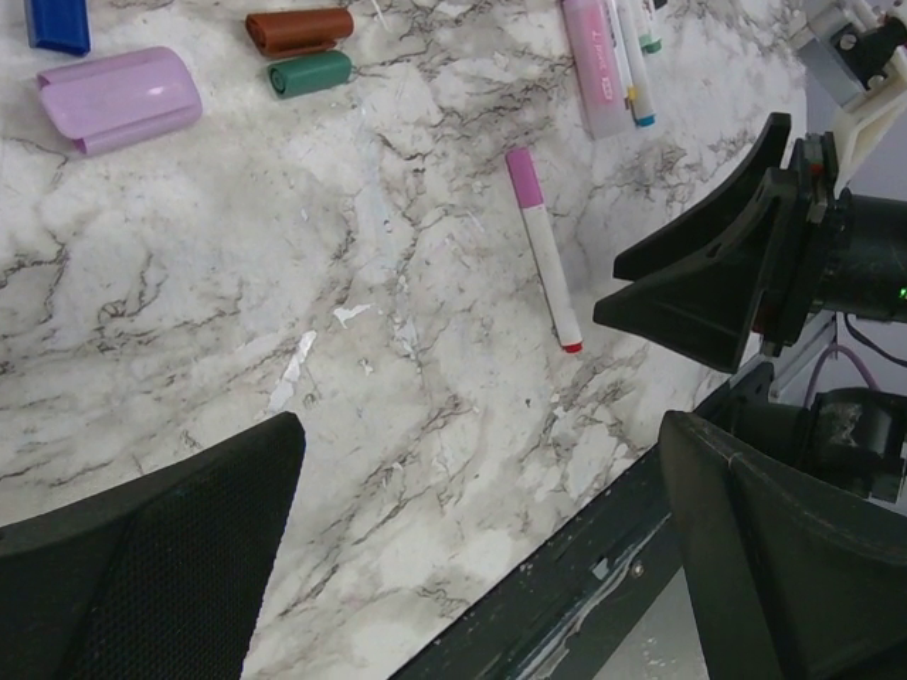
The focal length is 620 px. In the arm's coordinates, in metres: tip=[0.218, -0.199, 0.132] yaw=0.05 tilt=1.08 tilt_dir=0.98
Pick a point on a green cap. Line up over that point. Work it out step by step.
Green cap: at (318, 71)
Where the gripper would land: (244, 377)
Offset right in the image ≈ 0.026 m
Offset up in the image ≈ 0.115 m
Image right, in the arm's axes = (cos(yaw), sin(yaw)) = (cos(0.05), sin(0.05)) = (0.999, 0.050)
Image up, in the arm's axes = (-sin(yaw), cos(yaw)) = (-0.050, 0.999)
Move = offset right · image right + offset up · image up = 0.026 · (0.999, 0.050) + 0.115 · (-0.050, 0.999) = (0.020, 0.116) m
New position = tip + move = (0.218, -0.199) + (0.020, 0.116) = (0.238, -0.083) m
Length of the move = √(0.020² + 0.116²) = 0.118 m
Lined up to begin with (within 0.02 m)? 0.118 ≥ 0.02, so no
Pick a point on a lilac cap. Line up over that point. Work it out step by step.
Lilac cap: at (118, 99)
Where the gripper would land: (244, 377)
Offset right in the image ≈ -0.044 m
Offset up in the image ≈ 0.087 m
Image right, in the arm's axes = (cos(yaw), sin(yaw)) = (cos(0.05), sin(0.05)) = (0.999, 0.050)
Image up, in the arm's axes = (-sin(yaw), cos(yaw)) = (-0.050, 0.999)
Move = offset right · image right + offset up · image up = -0.044 · (0.999, 0.050) + 0.087 · (-0.050, 0.999) = (-0.048, 0.085) m
New position = tip + move = (0.218, -0.199) + (-0.048, 0.085) = (0.170, -0.114) m
Length of the move = √((-0.048)² + 0.085²) = 0.098 m
Lined up to begin with (within 0.02 m)? 0.098 ≥ 0.02, so no
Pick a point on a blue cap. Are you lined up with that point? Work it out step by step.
Blue cap: at (68, 34)
Where the gripper would land: (244, 377)
Offset right in the image ≈ -0.053 m
Offset up in the image ≈ 0.105 m
Image right, in the arm's axes = (cos(yaw), sin(yaw)) = (cos(0.05), sin(0.05)) = (0.999, 0.050)
Image up, in the arm's axes = (-sin(yaw), cos(yaw)) = (-0.050, 0.999)
Move = offset right · image right + offset up · image up = -0.053 · (0.999, 0.050) + 0.105 · (-0.050, 0.999) = (-0.058, 0.102) m
New position = tip + move = (0.218, -0.199) + (-0.058, 0.102) = (0.160, -0.097) m
Length of the move = √((-0.058)² + 0.102²) = 0.117 m
Lined up (within 0.02 m)? 0.117 ≥ 0.02, so no
